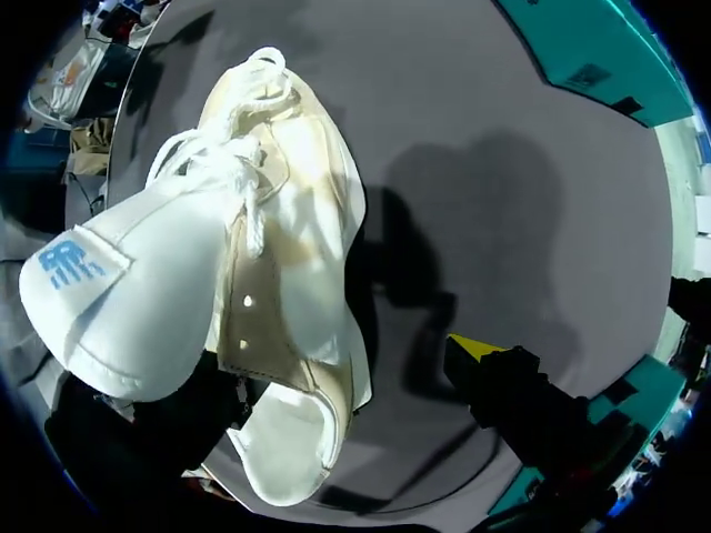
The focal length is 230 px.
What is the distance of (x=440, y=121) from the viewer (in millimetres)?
150

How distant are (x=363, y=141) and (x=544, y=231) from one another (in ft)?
0.53

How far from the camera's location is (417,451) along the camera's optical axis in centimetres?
18.5

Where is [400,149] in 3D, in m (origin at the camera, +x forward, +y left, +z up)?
(0.156, -0.029, 0.077)

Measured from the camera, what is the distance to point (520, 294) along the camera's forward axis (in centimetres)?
15.7

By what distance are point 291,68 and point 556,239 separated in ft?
0.90

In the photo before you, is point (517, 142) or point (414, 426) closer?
point (517, 142)

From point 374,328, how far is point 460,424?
146 millimetres

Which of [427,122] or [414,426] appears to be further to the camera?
[414,426]

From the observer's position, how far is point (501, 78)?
5.38 inches

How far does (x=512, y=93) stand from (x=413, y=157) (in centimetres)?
12.1

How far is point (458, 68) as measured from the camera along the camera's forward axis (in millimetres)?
141

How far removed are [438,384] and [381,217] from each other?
148 mm

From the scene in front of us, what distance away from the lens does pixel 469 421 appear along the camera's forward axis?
0.17 metres

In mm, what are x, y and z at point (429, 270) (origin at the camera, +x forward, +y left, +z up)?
(164, -49, -11)

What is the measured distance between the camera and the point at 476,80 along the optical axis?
14.1 centimetres

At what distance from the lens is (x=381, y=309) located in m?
0.17

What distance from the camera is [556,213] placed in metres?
0.15

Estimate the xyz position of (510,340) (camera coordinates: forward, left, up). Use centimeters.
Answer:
(16.2, -12.7, -7.2)

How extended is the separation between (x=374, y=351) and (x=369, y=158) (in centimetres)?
14.7

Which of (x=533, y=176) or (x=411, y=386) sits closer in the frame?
(x=533, y=176)
